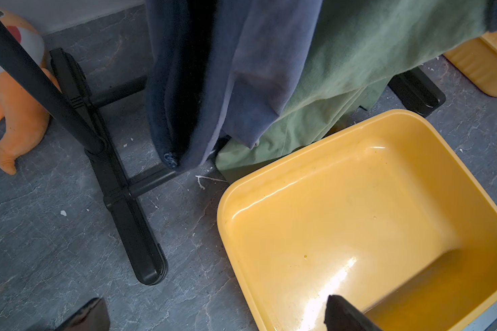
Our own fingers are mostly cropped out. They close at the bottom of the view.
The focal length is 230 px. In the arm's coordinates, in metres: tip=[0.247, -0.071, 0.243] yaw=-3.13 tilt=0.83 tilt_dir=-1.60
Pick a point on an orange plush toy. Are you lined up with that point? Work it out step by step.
Orange plush toy: at (9, 107)
Spot straight below the gripper: (208, 287)
Gap right in the picture ≈ -0.284 m
Gap up in the picture ≈ 0.225 m
Picture right, in the arm's axes = (cos(yaw), sin(yaw)) = (cos(-3.13), sin(-3.13)) = (-1.000, -0.012)
Picture up, in the arm's axes = (-sin(yaw), cos(yaw)) = (0.012, -1.000)
Move = gap right × picture right + gap up × picture up = -0.284 × (-1.000, -0.012) + 0.225 × (0.012, -1.000) = (0.287, -0.222) m
New position = tip + move = (0.247, -0.071) + (0.287, -0.222) = (0.534, -0.293) m
Distance to move = √(0.287² + (-0.222)²) = 0.363 m
Lined up (within 0.02 m)? 0.363 ≥ 0.02, so no
